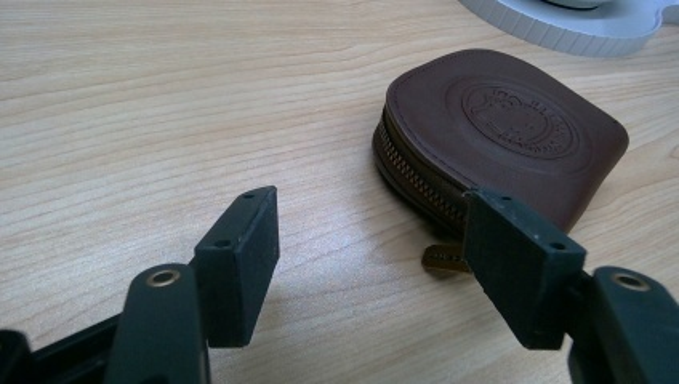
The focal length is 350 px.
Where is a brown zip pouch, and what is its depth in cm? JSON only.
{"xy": [487, 125], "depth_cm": 13.4}
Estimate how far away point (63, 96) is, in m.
0.153
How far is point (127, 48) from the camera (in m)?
0.179
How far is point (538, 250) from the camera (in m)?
0.068
